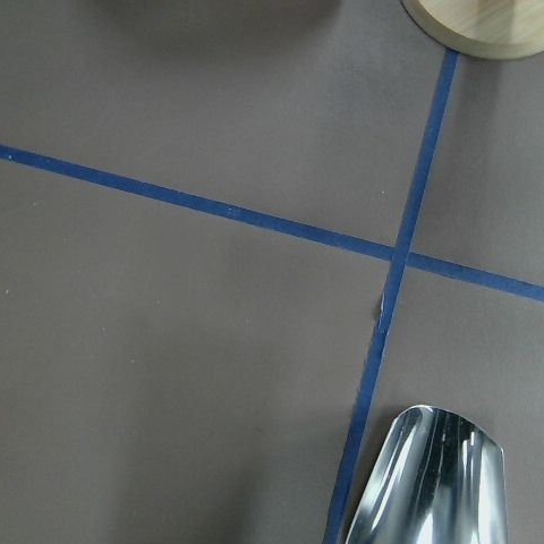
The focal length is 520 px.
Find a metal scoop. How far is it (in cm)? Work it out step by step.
Position in the image: (434, 490)
Edges: (371, 474), (502, 474)
Apparent size = 502 − 371 = 131 px
Real size ≈ 8.3 cm
Distance = focal length × real size ÷ apparent size = 520 × 8.3 ÷ 131 = 32.9 cm
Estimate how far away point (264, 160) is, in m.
0.38
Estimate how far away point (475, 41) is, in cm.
37.5
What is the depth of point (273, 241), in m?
0.37
